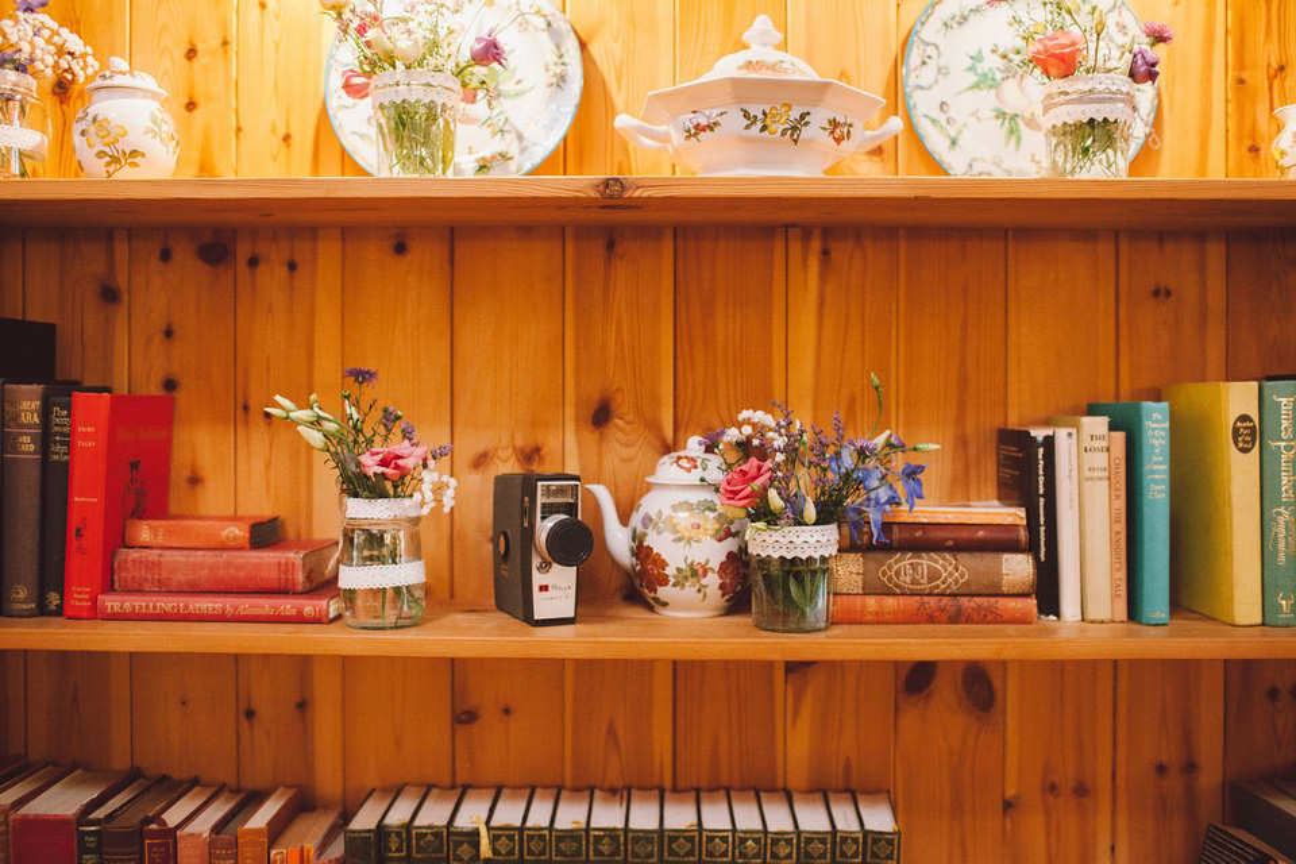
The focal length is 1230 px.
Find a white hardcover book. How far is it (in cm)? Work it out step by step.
Position in the image: (1092, 512)
Edge pixels: (1087, 415), (1098, 620)
Size in pixels = √((1098 - 1087)² + (620 - 415)²) = 205 px
Real size ≈ 20.7 cm
Depth = focal length · real size / size in pixels = 1230 · 20.7 / 205 = 124.2 cm
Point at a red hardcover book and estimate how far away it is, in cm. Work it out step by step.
Position in the image: (223, 606)
Edge pixels: (99, 606), (339, 606)
Size in pixels = 339 - 99 = 240 px
Real size ≈ 24.1 cm
Depth = focal length · real size / size in pixels = 1230 · 24.1 / 240 = 123.5 cm
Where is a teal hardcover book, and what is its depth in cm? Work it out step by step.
Position in the image: (1148, 504)
Edge pixels: (1140, 401), (1156, 623)
Size in pixels = √((1156 - 1140)² + (623 - 401)²) = 223 px
Real size ≈ 22.2 cm
Depth = focal length · real size / size in pixels = 1230 · 22.2 / 223 = 122.4 cm
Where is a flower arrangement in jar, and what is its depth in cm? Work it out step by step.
Position in the image: (375, 500)
Edge pixels: (351, 367), (402, 624)
Size in pixels = √((402 - 351)² + (624 - 367)²) = 262 px
Real size ≈ 26.0 cm
Depth = focal length · real size / size in pixels = 1230 · 26.0 / 262 = 122.1 cm
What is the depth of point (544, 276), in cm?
139.2
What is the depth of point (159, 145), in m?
1.273
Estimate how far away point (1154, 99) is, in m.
1.366
